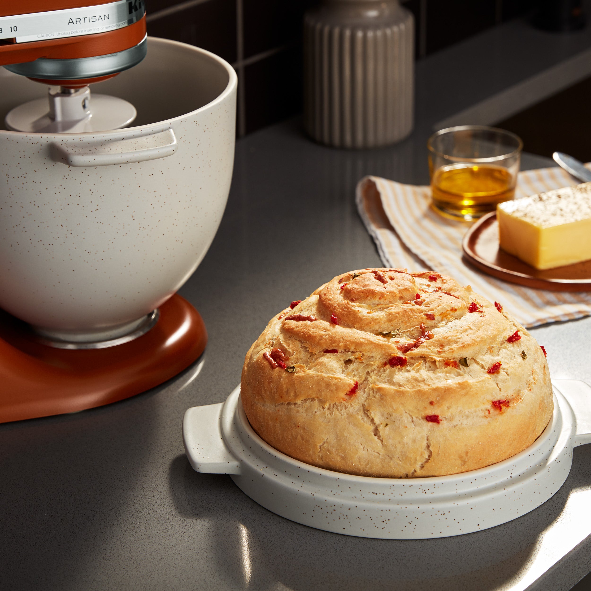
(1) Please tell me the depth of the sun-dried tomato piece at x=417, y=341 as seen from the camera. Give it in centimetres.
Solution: 81.7 centimetres
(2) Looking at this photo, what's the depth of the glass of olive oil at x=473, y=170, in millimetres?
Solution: 1223 millimetres
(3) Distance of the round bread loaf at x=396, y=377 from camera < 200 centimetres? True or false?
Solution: true
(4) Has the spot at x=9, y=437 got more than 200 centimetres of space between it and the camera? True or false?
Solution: false
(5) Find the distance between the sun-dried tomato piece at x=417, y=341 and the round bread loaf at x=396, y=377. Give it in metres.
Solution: 0.033 metres
